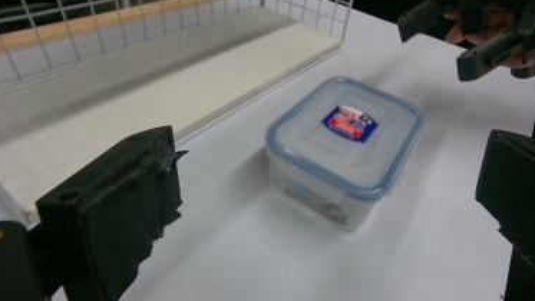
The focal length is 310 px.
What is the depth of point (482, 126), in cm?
34.9
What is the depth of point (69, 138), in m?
0.239
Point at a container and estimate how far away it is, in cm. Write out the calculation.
Position in the image: (344, 146)
Endpoints: (284, 114), (396, 178)
Size in the image = sqrt((396 - 284)^2 + (178 - 114)^2) = 129 px
Physical size: about 9.2 cm
Depth = focal length * physical size / size in the image = 310 * 9.2 / 129 = 22.1 cm
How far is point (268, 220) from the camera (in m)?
0.224
